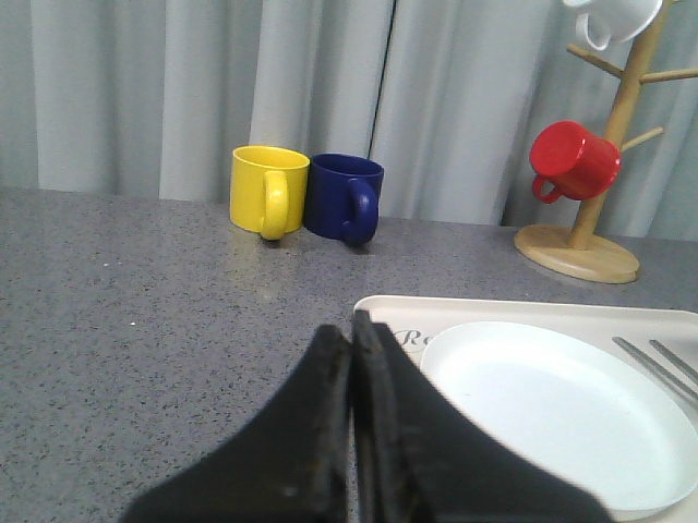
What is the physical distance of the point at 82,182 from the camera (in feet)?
2.152

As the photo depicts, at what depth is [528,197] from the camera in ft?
2.494

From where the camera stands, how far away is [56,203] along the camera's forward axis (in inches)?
24.15

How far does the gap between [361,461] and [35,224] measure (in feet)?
1.836

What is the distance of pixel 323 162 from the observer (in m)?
0.670

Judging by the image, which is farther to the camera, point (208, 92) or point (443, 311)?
point (208, 92)

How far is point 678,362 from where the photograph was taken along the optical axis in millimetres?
476

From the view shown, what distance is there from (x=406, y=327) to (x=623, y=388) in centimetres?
17.2

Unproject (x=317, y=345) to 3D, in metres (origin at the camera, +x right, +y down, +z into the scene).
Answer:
(-0.006, 0.022, 0.106)

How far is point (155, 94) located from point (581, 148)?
1.601 feet

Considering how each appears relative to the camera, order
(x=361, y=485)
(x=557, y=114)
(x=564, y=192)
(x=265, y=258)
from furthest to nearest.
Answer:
(x=557, y=114)
(x=564, y=192)
(x=265, y=258)
(x=361, y=485)

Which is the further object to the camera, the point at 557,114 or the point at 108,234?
the point at 557,114

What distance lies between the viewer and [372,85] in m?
0.656

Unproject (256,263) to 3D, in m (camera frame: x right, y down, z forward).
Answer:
(-0.095, 0.026, 0.543)

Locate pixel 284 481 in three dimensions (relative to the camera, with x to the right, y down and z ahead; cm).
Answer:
(-0.8, 2.8, 6.3)

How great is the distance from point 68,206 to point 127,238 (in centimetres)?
10.9

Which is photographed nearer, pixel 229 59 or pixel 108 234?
pixel 108 234

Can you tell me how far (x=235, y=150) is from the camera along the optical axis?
2.029 ft

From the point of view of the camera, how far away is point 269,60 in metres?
0.623

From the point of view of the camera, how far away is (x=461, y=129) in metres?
0.691

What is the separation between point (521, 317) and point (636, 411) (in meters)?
0.135

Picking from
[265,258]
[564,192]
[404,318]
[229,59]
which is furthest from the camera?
[229,59]

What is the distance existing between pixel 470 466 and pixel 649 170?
2.639 feet
